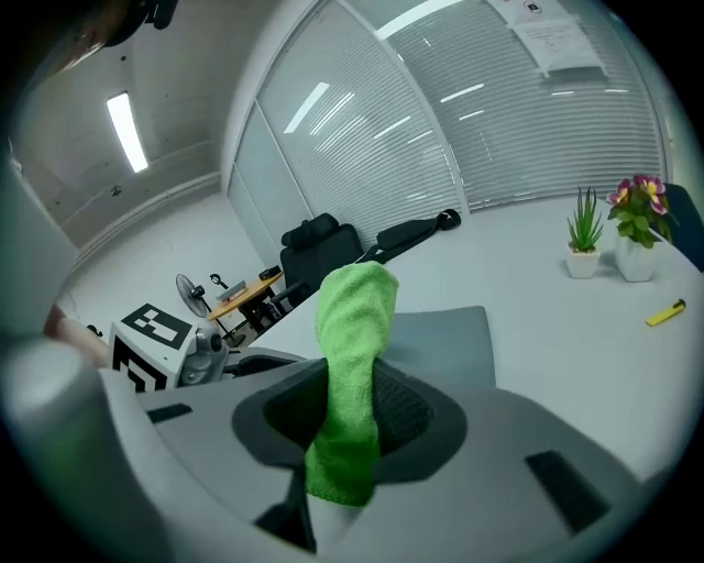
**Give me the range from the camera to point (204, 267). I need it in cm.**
239cm

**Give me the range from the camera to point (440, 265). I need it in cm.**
37cm

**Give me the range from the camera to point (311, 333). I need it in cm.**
36cm

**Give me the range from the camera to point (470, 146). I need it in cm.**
49cm

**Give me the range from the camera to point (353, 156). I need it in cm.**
83cm

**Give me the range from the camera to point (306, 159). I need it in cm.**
103cm

